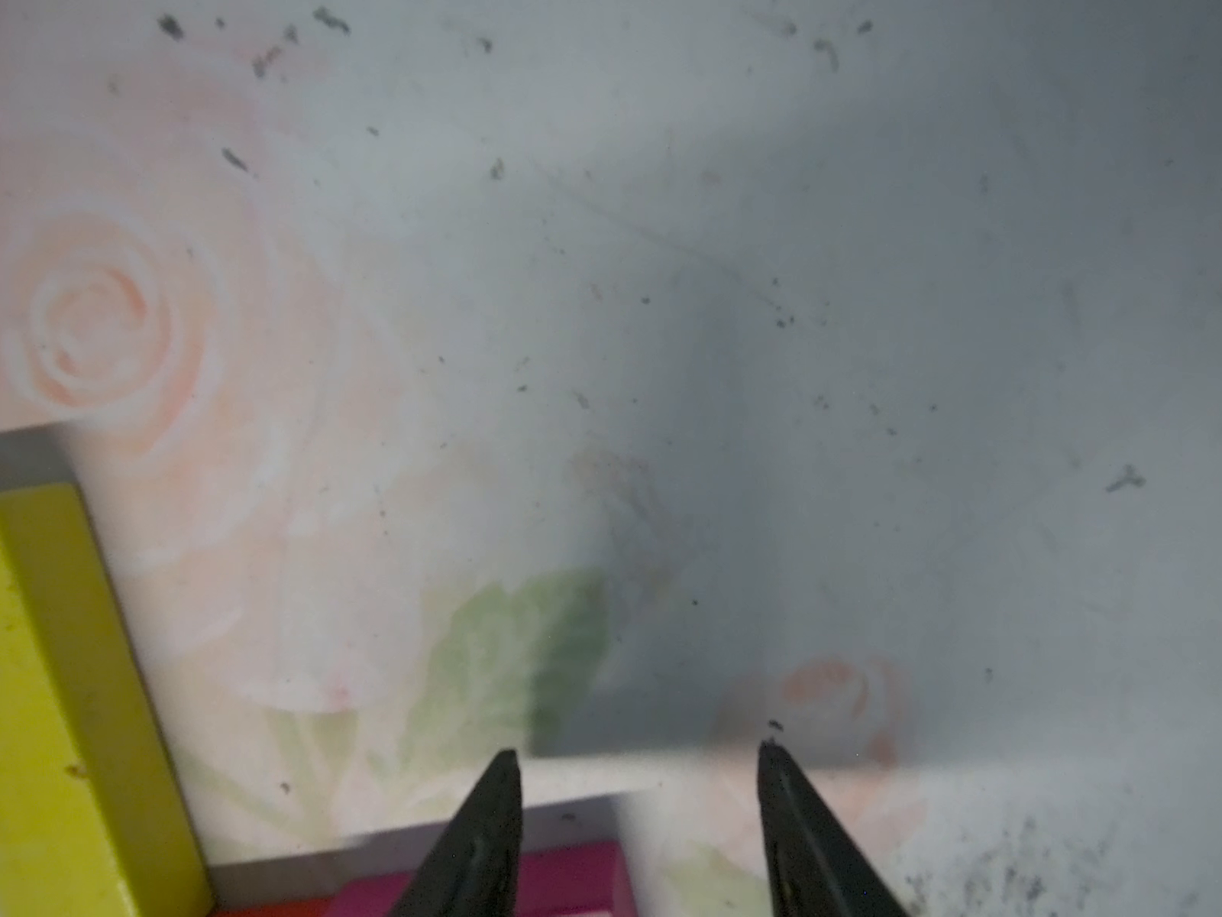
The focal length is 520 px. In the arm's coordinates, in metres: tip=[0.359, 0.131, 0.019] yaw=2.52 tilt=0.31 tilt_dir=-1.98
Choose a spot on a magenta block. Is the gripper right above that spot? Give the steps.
Magenta block: pixel (578, 880)
Spot straight below the gripper: (626, 739)
Gap right in the image ≈ -0.008 m
Gap up in the image ≈ -0.023 m
Image right, in the arm's axes = (cos(yaw), sin(yaw)) = (cos(2.52), sin(2.52)) = (-0.813, 0.582)
Image up, in the arm's axes = (-sin(yaw), cos(yaw)) = (-0.582, -0.813)
Move = gap right × image right + gap up × image up = -0.008 × (-0.813, 0.582) + (-0.023) × (-0.582, -0.813) = (0.020, 0.014) m
Goal = tip + move = (0.359, 0.131) + (0.020, 0.014) = (0.379, 0.145) m
Distance to move = √(0.020² + 0.014²) = 0.024 m
Lined up (within 0.02 m)? 0.024 ≥ 0.02, so no
